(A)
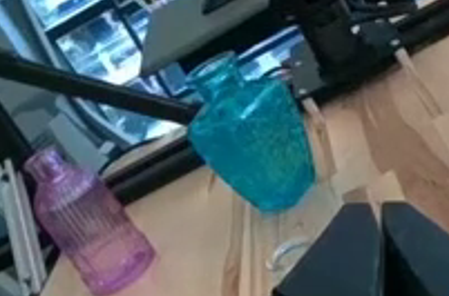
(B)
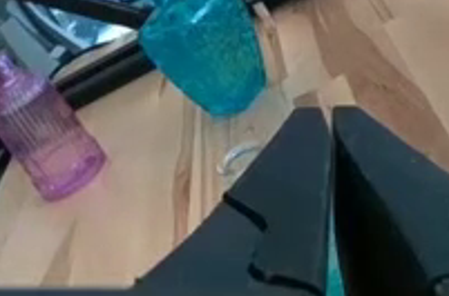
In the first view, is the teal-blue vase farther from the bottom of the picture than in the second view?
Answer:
No
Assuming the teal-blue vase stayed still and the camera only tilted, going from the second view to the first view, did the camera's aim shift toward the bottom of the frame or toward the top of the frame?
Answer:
Toward the top of the frame
